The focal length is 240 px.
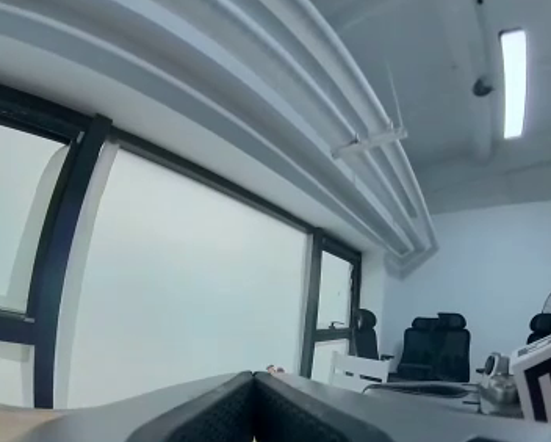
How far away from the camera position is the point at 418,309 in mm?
2653

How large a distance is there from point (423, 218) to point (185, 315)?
6.980 ft

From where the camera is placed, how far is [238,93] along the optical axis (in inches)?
41.03

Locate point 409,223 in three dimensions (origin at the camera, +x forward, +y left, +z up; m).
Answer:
(2.160, -1.280, 0.006)

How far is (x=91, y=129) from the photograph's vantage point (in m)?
0.79

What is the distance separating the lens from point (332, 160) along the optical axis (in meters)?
1.47

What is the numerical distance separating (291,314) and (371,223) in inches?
46.04

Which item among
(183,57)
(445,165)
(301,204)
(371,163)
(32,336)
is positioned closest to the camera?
(32,336)

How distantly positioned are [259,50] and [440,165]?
335.1cm

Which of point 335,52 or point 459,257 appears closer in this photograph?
point 335,52

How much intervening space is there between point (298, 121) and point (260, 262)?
0.85 meters

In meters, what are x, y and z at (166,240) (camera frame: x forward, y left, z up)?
(1.056, 0.520, -0.084)

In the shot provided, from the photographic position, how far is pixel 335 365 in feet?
4.24

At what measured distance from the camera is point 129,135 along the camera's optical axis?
0.94 m

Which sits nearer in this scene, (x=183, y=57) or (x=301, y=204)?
(x=183, y=57)

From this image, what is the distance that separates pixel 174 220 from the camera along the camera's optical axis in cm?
110.6

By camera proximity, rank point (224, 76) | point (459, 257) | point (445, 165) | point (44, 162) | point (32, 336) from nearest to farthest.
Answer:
point (32, 336), point (44, 162), point (224, 76), point (459, 257), point (445, 165)

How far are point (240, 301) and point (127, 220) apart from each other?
76.5cm

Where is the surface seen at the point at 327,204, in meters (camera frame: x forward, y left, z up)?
(1.606, -0.353, 0.114)

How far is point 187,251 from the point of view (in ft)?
3.68

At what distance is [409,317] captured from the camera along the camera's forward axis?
2.68 meters

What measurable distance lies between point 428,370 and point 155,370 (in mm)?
2336

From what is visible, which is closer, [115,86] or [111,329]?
[115,86]
